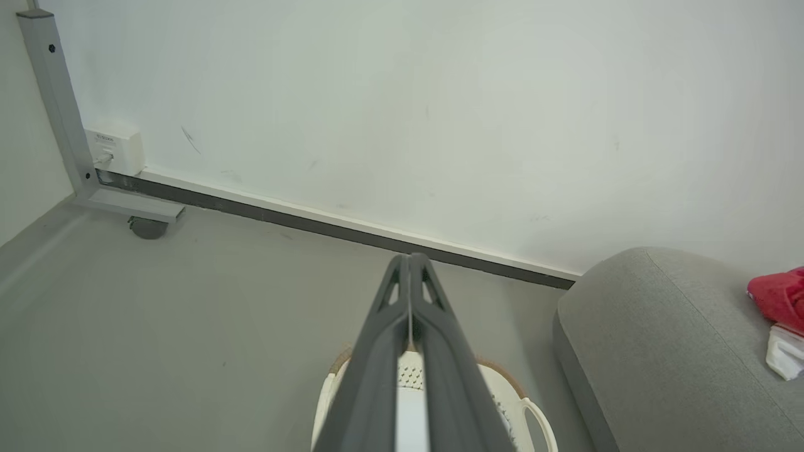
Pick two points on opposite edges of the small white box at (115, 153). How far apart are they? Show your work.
Physical size ≈ 10.3 cm
Edge pixels: (110, 121), (119, 172)
Apparent size = √((119 - 110)² + (172 - 121)²) = 52 px
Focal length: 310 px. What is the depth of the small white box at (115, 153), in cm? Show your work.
Depth = focal length × physical size / apparent size = 310 × 10.3 / 52 = 61.4 cm
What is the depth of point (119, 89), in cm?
57.3
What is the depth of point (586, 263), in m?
0.887
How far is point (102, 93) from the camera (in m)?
0.576
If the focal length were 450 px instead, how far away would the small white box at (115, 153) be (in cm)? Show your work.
Depth = focal length × physical size / apparent size = 450 × 10.3 / 52 = 89.1 cm
